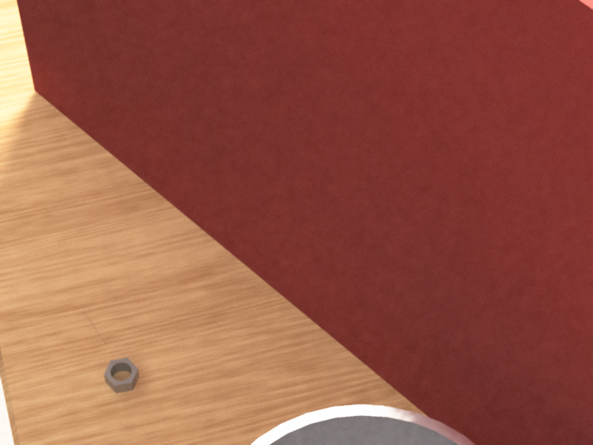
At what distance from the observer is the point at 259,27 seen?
0.535m

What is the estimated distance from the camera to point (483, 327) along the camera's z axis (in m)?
0.544

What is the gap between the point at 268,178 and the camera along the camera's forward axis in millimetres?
590

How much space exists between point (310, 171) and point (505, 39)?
130mm

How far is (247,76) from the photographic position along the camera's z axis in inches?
21.97

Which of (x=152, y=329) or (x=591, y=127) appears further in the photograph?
(x=152, y=329)

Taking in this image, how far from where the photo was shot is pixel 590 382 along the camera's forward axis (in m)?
0.517

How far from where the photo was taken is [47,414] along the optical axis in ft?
2.010

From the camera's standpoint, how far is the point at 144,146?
647 mm

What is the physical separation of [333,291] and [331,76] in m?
0.105

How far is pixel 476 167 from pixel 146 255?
185mm

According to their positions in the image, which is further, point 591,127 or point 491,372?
point 491,372

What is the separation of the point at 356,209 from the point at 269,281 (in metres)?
0.087

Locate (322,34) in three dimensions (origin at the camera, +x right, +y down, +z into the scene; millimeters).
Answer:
(7, -50, 511)

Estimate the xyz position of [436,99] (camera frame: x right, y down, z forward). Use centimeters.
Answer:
(3.6, -3.1, 48.7)

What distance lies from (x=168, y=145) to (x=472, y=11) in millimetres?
201

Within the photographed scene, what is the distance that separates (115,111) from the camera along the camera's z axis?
2.126 ft

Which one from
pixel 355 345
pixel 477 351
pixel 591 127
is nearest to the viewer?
pixel 591 127

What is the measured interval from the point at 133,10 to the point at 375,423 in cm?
16.6

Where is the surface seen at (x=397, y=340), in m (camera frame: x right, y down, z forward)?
(0.031, 0.037, 0.592)

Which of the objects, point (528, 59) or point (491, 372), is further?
point (491, 372)

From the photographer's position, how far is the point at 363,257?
574 millimetres

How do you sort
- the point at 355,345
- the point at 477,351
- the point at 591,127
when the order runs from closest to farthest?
the point at 591,127 < the point at 477,351 < the point at 355,345
